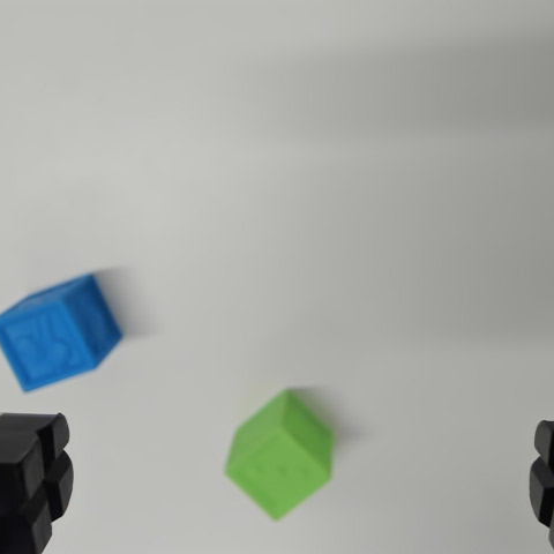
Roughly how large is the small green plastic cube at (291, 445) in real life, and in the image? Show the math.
True size ~ 7.4 cm
Edges: (245, 492), (317, 419)
Size in the image = sqrt((317 - 245)**2 + (492 - 419)**2) = 103 px
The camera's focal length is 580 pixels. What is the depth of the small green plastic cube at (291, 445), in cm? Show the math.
Depth = focal length * true size / size in the image = 580 * 7.4 / 103 = 41.7 cm
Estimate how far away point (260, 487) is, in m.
0.405
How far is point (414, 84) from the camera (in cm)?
37.8
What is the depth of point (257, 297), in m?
0.420
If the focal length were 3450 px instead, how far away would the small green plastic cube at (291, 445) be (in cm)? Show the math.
Depth = focal length * true size / size in the image = 3450 * 7.4 / 103 = 247.9 cm
